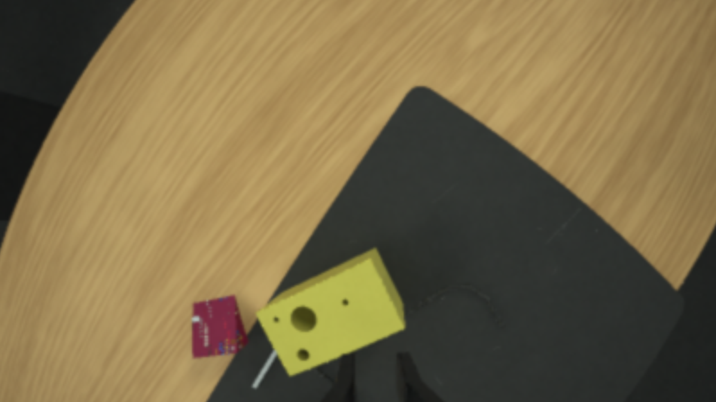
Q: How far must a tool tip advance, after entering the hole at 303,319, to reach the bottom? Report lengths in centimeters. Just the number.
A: 2.2
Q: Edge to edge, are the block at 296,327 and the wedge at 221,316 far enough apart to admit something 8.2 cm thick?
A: no
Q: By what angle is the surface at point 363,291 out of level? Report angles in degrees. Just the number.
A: 0
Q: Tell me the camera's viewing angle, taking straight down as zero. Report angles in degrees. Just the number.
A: 5
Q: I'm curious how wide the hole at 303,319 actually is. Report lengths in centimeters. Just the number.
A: 1.8
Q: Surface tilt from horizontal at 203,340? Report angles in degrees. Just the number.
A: 32
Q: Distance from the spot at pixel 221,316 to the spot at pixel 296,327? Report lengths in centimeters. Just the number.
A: 10.2
